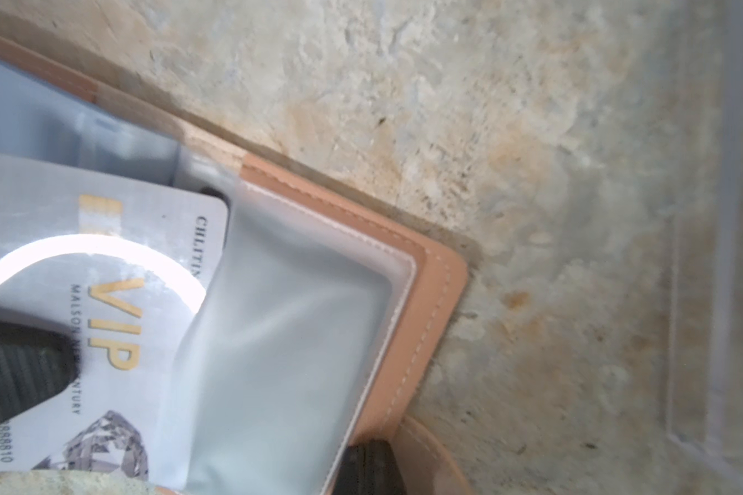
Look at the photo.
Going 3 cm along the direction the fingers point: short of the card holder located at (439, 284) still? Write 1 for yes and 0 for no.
0
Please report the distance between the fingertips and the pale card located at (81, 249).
8.7 cm
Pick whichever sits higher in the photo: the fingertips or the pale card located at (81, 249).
the pale card located at (81, 249)
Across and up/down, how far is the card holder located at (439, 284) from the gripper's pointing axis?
right by 1.6 cm, up by 4.1 cm
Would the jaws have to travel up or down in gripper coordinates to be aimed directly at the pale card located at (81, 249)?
up
